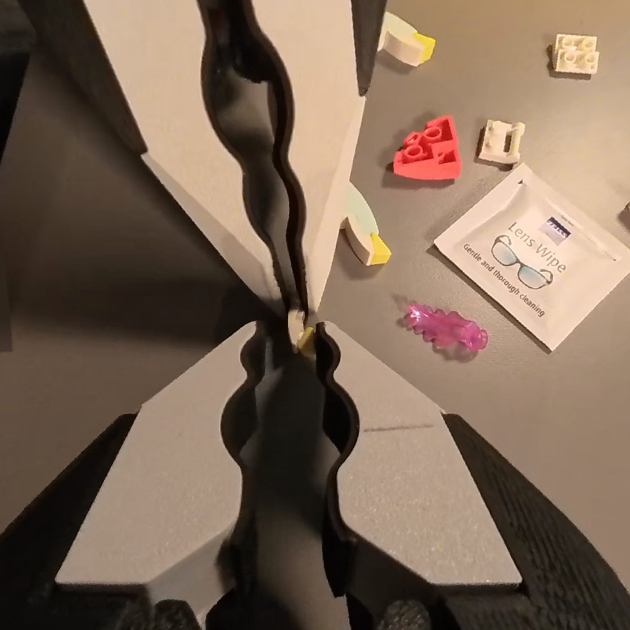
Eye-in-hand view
Prompt: So how far away from us is the surface at <183, 143> in this picture (centimetres)? Use a full sentence.
Response: The depth of the surface at <183, 143> is 12 centimeters.

Prompt: Estimate the camera's range to the surface at <526, 319>. (in centimetres) Use a full sentence.
Response: The photo places the surface at <526, 319> at a depth of 16 centimeters.

Prompt: Tell me the distance from the viewpoint to the surface at <453, 530>. (in centimetres) Use a full sentence.
Response: The surface at <453, 530> lies at roughly 7 centimeters from the camera.

Prompt: Which is the far one, the surface at <582, 320> or the surface at <408, 76>? Use a full sentence.
Response: Of the two, the surface at <582, 320> and the surface at <408, 76>, the farther is the surface at <408, 76>.

Prompt: What's the depth to the surface at <538, 52> (centimetres)? Use a full sentence.
Response: The depth of the surface at <538, 52> is 21 centimeters.

